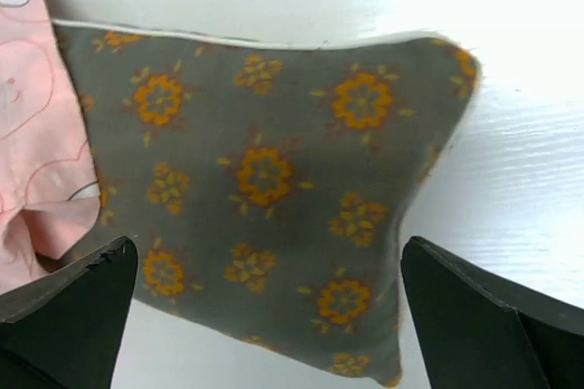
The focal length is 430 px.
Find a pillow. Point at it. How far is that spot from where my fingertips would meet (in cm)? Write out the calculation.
Where the fingertips would meet: at (271, 247), depth ≈ 14.9 cm
Pillow: at (262, 173), depth ≈ 18.0 cm
Forward = object depth - fingertip depth = 18.0 - 14.9 = 3.1 cm
Right of the fingertips ≈ -0.4 cm
Down from the fingertips ≈ -2.6 cm
Distance = √(forward² + right² + down²) = √(3.1² + (-0.4)² + (-2.6)²) = 4.1 cm
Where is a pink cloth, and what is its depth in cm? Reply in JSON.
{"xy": [3, 180], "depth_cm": 18.7}
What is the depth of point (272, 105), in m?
0.179
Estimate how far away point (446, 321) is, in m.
0.108
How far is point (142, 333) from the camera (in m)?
0.297
